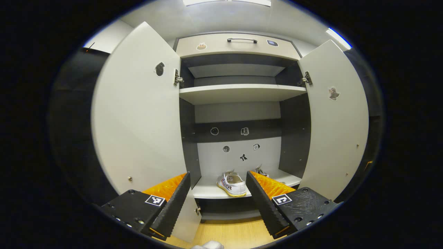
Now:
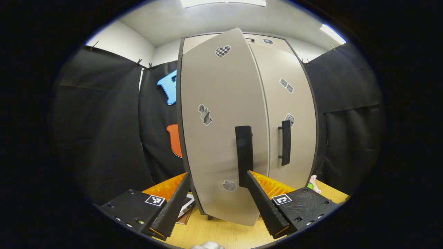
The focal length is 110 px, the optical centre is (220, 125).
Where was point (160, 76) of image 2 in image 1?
hidden
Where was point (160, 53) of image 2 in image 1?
hidden
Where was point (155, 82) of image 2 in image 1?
hidden
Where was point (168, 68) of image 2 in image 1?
hidden
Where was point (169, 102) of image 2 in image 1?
hidden
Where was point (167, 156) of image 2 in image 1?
hidden
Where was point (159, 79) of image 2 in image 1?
hidden
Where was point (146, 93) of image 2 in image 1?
hidden
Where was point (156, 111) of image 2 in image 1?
hidden
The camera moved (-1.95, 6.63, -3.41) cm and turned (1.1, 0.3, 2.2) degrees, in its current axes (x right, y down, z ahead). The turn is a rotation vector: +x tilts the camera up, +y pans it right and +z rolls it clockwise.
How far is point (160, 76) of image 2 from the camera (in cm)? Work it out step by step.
Same point in image 1: hidden, so can't triangulate
Estimated depth ≈ 81.9 cm
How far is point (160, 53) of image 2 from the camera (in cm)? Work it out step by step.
Same point in image 1: hidden, so can't triangulate
Estimated depth ≈ 111.4 cm
